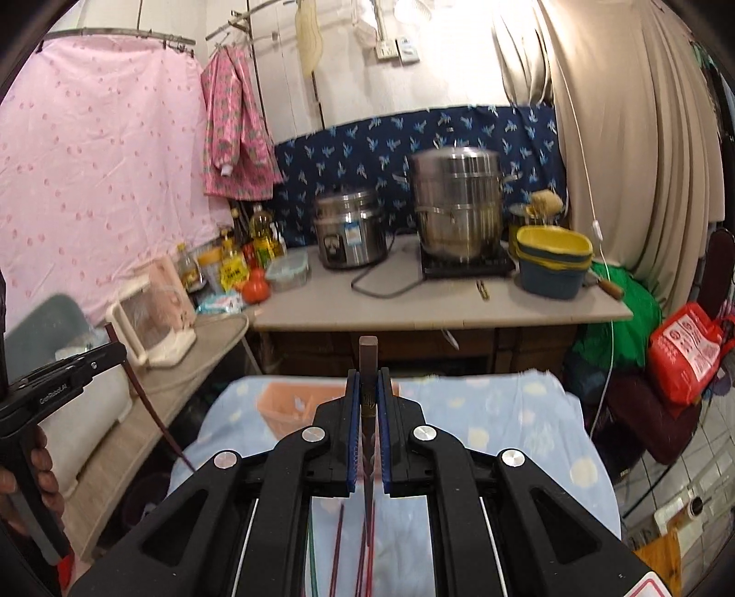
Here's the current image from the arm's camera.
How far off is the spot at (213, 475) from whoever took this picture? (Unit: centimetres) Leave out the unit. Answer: 5.3
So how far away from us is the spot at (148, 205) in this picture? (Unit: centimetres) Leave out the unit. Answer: 71.4
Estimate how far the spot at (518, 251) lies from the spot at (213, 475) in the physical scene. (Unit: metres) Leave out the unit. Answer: 0.764
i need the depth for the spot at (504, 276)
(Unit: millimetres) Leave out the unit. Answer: 777
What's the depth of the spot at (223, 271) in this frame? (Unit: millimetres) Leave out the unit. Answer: 913
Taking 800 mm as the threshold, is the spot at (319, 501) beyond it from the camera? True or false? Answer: False.
